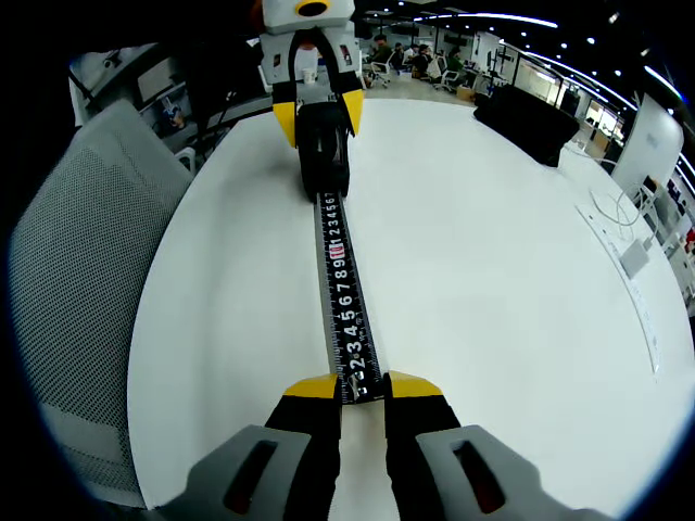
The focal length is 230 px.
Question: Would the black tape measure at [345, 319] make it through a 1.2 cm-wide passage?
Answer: No

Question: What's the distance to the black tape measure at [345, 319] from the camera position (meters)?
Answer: 0.139 m

